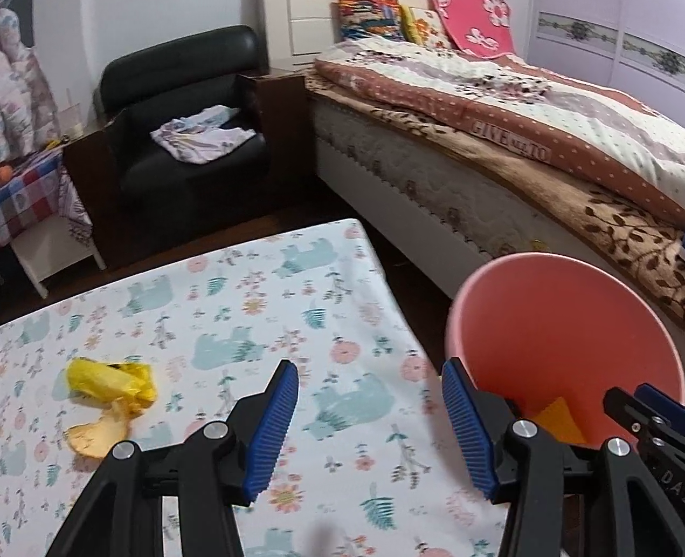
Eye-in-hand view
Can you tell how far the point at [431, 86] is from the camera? I'd estimate 710mm.
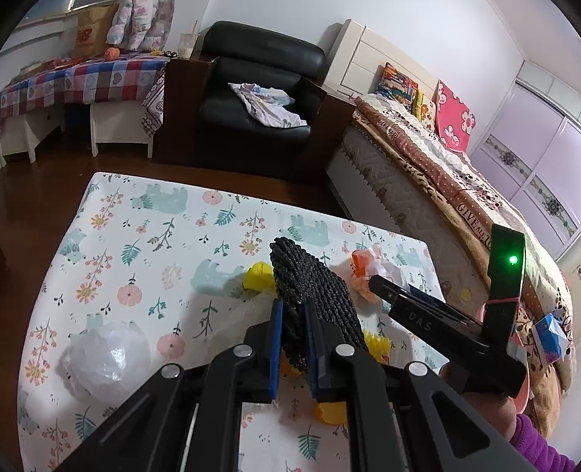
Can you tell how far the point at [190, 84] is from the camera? I'd estimate 774mm.
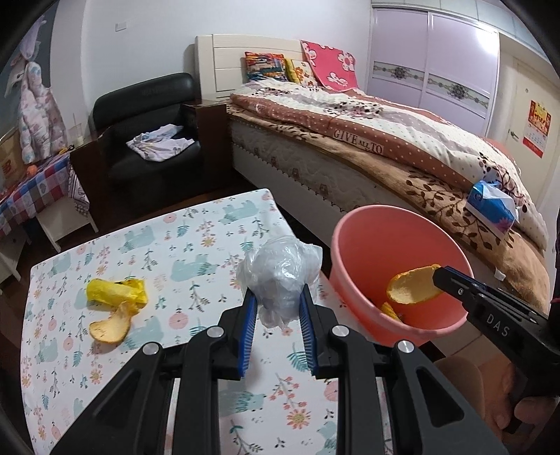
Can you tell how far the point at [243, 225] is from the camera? I'd estimate 325mm.
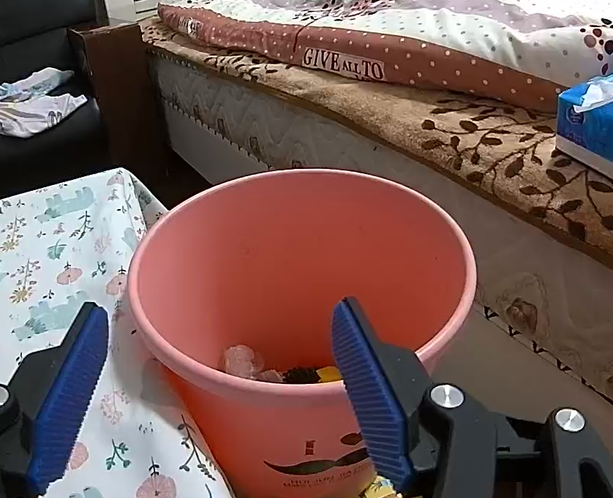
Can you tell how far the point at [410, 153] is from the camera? I'd estimate 538mm.
